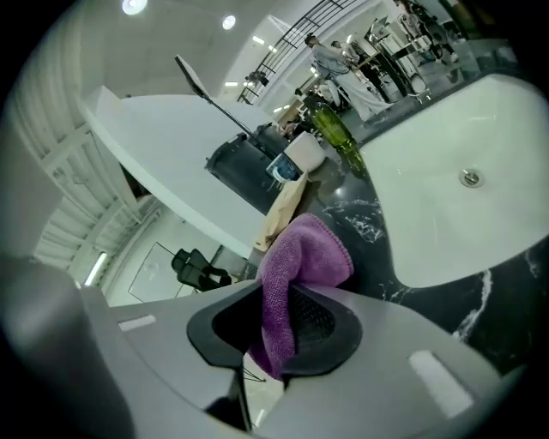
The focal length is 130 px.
The estimated distance from the white cup at <304, 150> to the green bottle at <331, 129> is 3 in.
Looking through the camera, the white cup at <304, 150> is about 12 in away.
In terms of distance to the camera, between point <290, 199> and the cloth at <297, 265> the larger belongs to point <290, 199>.
Of the green bottle at <331, 129> and point <186, 276>, the one sitting further away is point <186, 276>.
The camera is separated from point <250, 185> by 41 in.
The segment joining point <290, 199> and point <366, 252> has a length of 7 in.
